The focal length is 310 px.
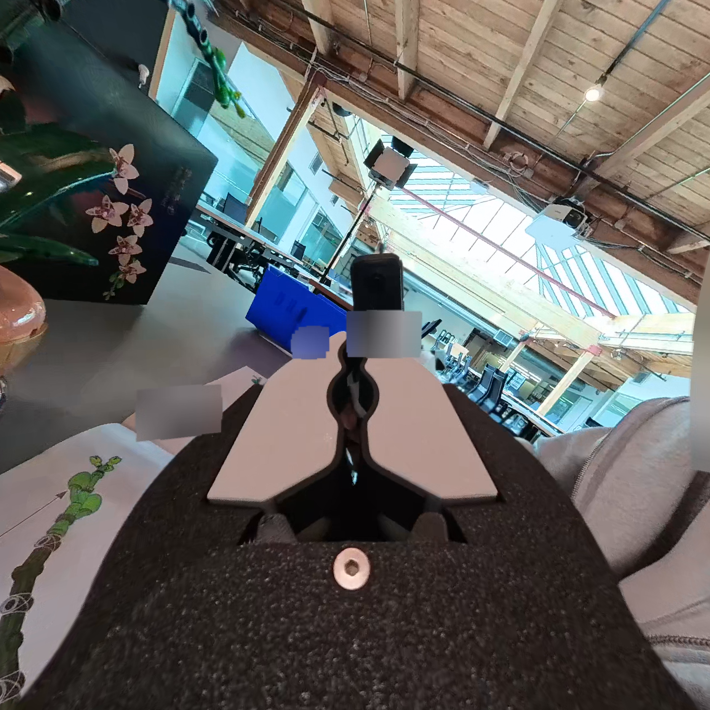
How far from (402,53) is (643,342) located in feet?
17.065

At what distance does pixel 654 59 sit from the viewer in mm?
2270

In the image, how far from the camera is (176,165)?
29.6 centimetres

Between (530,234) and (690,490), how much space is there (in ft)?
14.257

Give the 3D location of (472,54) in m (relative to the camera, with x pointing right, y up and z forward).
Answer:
(1.167, 2.992, 3.087)

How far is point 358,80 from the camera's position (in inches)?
152.13

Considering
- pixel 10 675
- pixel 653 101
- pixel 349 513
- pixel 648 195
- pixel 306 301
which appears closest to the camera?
pixel 10 675

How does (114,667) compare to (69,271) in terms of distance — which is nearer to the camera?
(114,667)

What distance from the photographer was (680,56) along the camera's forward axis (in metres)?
2.178

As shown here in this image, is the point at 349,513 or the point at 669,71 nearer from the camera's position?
the point at 349,513

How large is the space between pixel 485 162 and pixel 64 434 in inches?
186.13

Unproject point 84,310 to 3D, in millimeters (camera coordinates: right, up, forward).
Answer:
(-253, 41, 283)

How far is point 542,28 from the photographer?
2256 millimetres

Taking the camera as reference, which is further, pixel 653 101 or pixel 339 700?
pixel 653 101

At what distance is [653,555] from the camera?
23.5cm

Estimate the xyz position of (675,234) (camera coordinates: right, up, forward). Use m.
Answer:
(3.607, 1.350, 3.507)

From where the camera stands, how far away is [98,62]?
0.676 feet

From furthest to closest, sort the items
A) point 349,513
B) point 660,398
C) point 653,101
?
point 653,101 > point 660,398 > point 349,513

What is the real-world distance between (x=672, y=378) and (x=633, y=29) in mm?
4900

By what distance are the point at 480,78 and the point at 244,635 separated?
15.062 feet

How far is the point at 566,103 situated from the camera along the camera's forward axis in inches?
116.48

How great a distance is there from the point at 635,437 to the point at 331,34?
532.4 centimetres

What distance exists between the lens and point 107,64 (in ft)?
0.693
